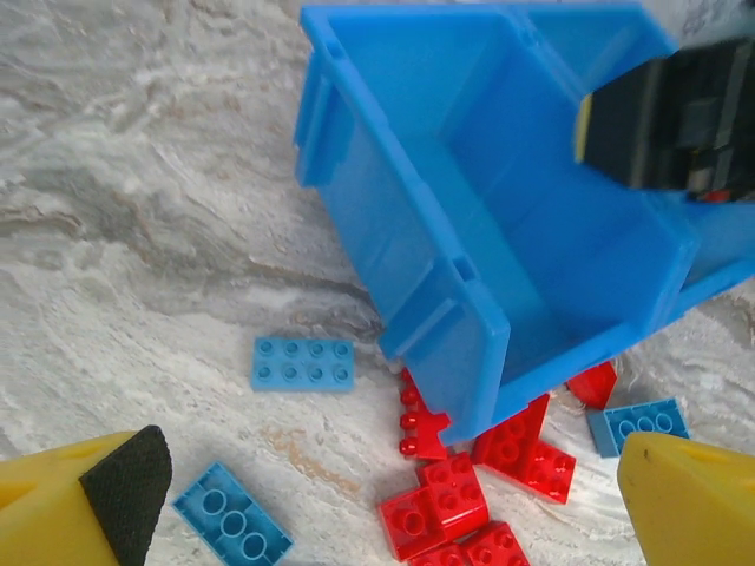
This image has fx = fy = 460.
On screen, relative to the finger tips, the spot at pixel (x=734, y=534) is lower.
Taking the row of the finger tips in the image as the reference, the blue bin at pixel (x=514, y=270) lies above it.
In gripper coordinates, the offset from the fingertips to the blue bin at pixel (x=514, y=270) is 9 centimeters right, 7 centimeters down and 25 centimeters forward.
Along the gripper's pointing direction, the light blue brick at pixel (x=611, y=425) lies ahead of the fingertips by 18 centimeters.
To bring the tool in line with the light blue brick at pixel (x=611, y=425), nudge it right.
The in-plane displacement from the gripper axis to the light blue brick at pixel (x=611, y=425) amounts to 16 centimeters right and 16 centimeters down.
